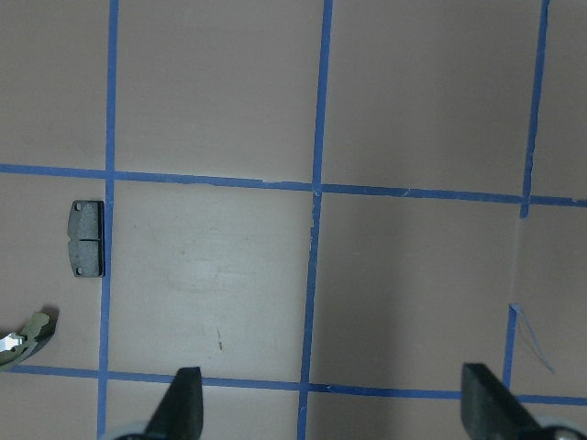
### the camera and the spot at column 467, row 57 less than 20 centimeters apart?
No.

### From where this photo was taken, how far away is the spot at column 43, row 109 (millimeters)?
483

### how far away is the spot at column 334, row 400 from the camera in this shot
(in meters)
0.509

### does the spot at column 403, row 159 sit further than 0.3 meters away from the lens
Yes.

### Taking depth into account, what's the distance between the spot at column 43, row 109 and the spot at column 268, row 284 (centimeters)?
32.6

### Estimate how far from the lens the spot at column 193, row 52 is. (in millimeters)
479

